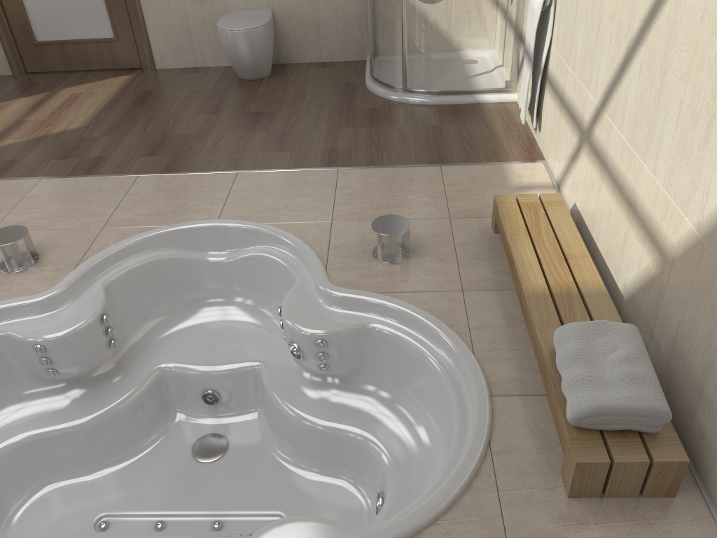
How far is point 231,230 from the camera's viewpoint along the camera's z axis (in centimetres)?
265

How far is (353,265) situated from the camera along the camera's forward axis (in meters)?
2.37

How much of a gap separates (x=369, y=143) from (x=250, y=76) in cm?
135

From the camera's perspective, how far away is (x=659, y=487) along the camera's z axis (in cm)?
149

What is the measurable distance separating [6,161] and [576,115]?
2.88m

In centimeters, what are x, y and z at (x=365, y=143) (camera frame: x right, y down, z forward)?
(4, -66, 328)

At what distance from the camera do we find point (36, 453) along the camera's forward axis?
2318 mm

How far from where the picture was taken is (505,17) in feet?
11.2

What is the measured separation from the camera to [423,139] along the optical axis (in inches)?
129

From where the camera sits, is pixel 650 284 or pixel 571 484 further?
pixel 650 284

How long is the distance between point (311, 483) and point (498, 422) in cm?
92

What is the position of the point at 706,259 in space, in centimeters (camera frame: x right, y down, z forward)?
(84, -2, 150)

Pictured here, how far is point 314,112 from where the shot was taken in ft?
12.0

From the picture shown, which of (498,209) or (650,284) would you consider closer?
(650,284)

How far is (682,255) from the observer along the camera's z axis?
162 centimetres

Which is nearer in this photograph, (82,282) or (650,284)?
(650,284)

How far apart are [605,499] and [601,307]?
23.4 inches

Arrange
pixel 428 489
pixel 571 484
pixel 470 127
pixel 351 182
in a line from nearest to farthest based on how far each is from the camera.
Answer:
pixel 571 484, pixel 428 489, pixel 351 182, pixel 470 127

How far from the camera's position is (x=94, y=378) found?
96.4 inches

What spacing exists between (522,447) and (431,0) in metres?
2.59

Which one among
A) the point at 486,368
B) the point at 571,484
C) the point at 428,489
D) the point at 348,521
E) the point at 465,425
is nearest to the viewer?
the point at 571,484

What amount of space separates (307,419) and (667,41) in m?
1.67

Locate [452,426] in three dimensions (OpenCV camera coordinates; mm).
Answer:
(283, 473, 1868)
